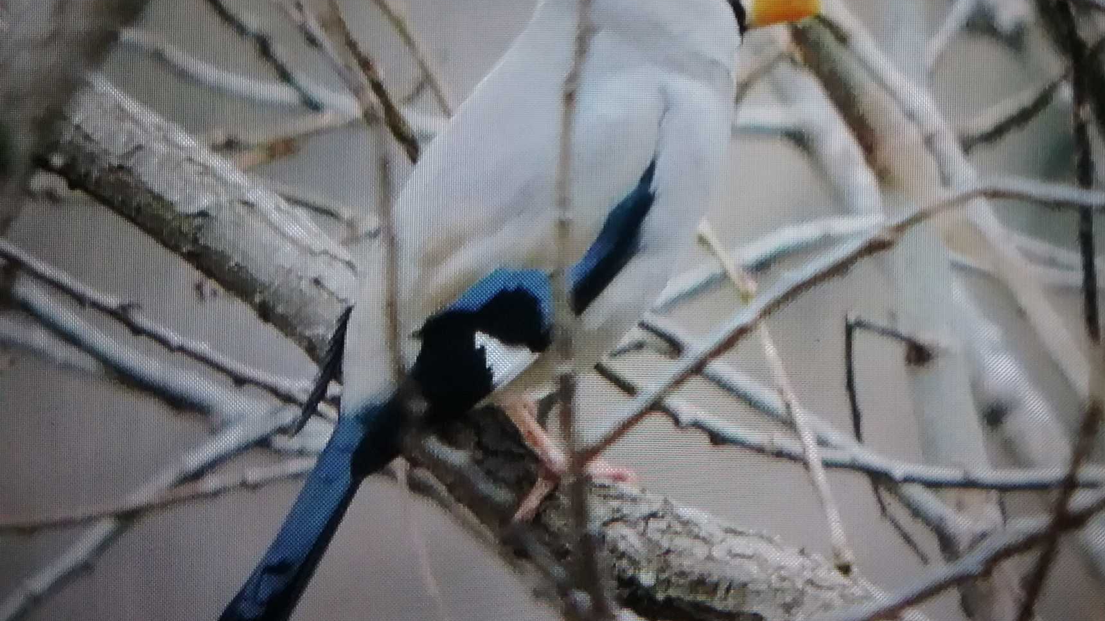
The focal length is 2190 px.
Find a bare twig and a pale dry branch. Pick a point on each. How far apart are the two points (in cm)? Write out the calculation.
Bare twig: pixel (1078, 96), depth ≈ 49.2 cm
Pale dry branch: pixel (791, 404), depth ≈ 53.2 cm
Offset across the image ≈ 9.6 cm
Depth offset = 53.2 − 49.2 = 4.0 cm
Straight-line distance = √(offset across the image² + depth offset²) = √(9.6² + 4.0²) = 10.4 cm
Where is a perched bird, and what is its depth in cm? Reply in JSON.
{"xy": [516, 215], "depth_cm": 53.3}
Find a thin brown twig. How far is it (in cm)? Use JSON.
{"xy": [562, 293], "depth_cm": 43.0}
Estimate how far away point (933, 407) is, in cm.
56.0
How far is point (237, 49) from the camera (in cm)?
57.6
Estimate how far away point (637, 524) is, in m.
0.534
